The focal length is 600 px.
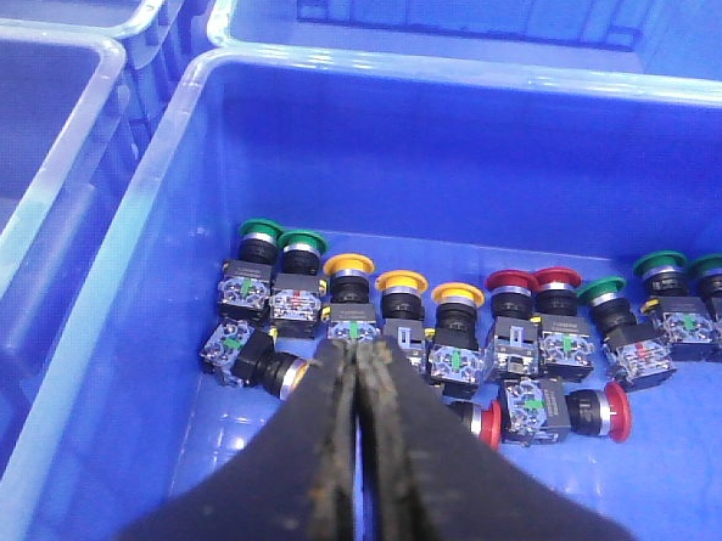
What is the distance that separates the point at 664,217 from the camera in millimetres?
449

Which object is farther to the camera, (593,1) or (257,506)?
(593,1)

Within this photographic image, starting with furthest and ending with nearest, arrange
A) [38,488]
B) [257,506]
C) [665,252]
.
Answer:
[665,252] > [38,488] > [257,506]

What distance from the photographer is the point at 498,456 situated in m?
0.076

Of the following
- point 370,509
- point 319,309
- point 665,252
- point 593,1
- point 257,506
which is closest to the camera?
point 257,506

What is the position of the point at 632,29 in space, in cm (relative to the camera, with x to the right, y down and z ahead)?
(30.4, -27.0, 66.4)

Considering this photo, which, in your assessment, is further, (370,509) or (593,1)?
(593,1)

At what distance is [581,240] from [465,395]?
0.165 metres

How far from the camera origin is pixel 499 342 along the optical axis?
0.412 meters

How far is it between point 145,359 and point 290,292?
5.32 inches

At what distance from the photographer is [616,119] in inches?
15.05

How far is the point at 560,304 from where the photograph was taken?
431 mm

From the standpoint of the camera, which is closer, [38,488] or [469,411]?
[38,488]

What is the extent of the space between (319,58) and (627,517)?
34.3 cm

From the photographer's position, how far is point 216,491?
0.065 meters

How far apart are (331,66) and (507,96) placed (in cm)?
11.2

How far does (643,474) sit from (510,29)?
494 mm

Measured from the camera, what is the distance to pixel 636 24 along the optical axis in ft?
2.166

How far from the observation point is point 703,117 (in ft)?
1.236

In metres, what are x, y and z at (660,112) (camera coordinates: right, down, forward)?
(0.188, -0.100, 0.376)

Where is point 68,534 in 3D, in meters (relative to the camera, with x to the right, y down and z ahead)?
(-0.115, 0.104, 0.242)

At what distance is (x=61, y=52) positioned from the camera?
1.212 feet

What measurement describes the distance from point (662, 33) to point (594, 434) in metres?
0.450
